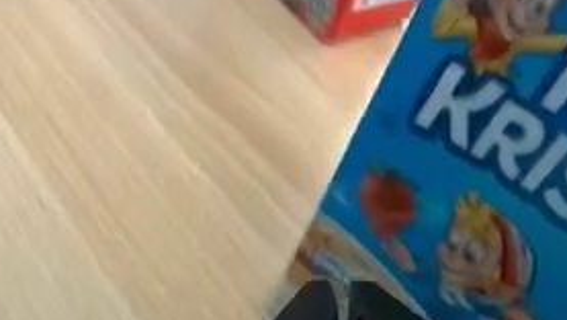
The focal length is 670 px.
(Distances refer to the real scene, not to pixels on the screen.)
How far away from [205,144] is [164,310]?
5.5cm

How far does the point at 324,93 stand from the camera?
0.710 ft

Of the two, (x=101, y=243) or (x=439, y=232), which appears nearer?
(x=439, y=232)

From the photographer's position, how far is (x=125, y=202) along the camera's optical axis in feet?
0.553

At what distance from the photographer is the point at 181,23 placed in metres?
0.223

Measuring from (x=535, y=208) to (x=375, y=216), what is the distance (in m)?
0.030

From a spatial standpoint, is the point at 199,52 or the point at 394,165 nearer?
the point at 394,165

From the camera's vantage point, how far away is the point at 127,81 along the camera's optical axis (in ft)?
0.649

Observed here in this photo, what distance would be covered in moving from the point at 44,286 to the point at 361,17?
0.457 feet

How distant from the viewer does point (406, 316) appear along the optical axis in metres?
0.089

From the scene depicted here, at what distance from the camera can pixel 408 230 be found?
4.27 inches

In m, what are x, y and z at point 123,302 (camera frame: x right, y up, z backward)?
(-0.036, -0.032, -0.149)

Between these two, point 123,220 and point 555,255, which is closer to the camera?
point 555,255

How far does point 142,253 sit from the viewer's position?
6.27 inches

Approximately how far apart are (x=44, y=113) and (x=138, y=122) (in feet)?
0.082

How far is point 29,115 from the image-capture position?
7.07 inches

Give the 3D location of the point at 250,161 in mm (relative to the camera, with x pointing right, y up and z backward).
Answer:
(-9, -1, -189)

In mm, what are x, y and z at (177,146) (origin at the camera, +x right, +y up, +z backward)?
(-29, 3, -185)

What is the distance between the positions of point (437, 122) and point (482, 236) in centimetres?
1.8

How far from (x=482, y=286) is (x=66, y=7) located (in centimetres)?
16.4

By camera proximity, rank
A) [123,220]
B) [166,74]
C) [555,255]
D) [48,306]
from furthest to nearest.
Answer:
[166,74] → [123,220] → [48,306] → [555,255]

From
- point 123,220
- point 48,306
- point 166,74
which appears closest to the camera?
point 48,306

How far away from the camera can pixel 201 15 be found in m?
0.228
